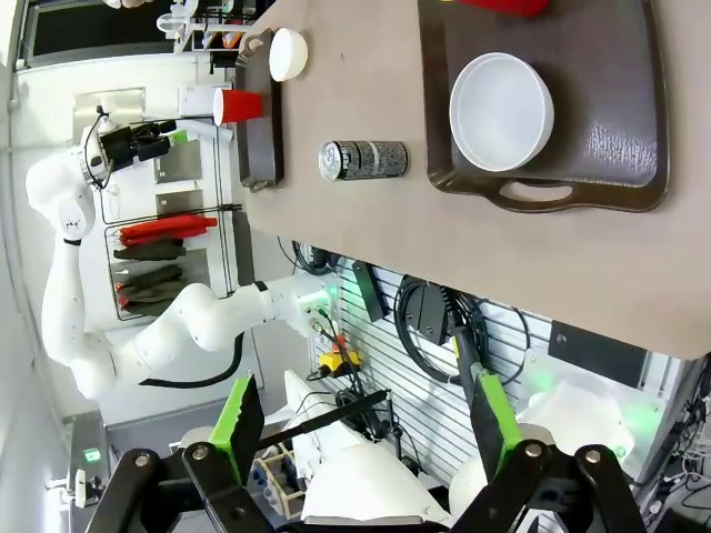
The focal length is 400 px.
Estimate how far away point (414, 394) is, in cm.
87.9
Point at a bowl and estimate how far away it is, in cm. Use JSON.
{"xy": [290, 50], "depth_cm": 65.9}
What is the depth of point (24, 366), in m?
2.88
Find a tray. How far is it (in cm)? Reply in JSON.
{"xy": [593, 50], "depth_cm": 28.1}
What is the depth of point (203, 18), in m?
2.09
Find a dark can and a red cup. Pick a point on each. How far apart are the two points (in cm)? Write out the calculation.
Dark can: pixel (344, 160), depth ~ 47.5 cm
Red cup: pixel (233, 106), depth ~ 84.6 cm
Difference across the image ~ 37.3 cm
Depth difference = 84.6 - 47.5 = 37.1 cm
Total distance = sqrt(difference across the image**2 + depth difference**2) = sqrt(37.3**2 + 37.1**2) = 52.6 cm
